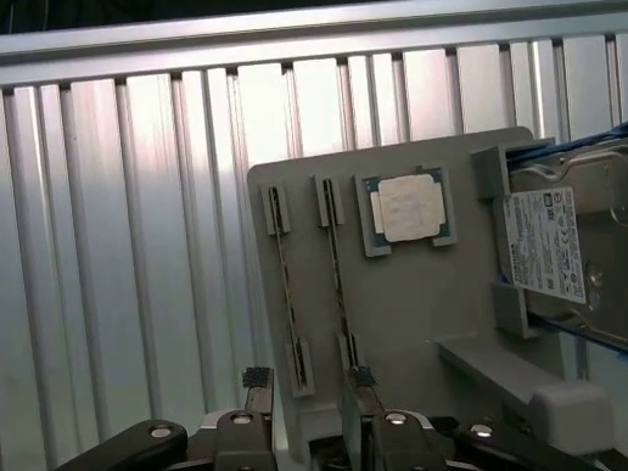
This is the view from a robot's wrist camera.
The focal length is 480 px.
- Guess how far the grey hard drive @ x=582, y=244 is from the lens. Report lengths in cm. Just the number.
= 25.2
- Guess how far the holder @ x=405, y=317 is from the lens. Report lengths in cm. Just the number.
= 34.5
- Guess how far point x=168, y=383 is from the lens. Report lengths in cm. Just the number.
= 33.8
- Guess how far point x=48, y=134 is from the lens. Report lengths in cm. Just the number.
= 32.8
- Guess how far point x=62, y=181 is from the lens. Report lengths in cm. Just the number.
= 32.9
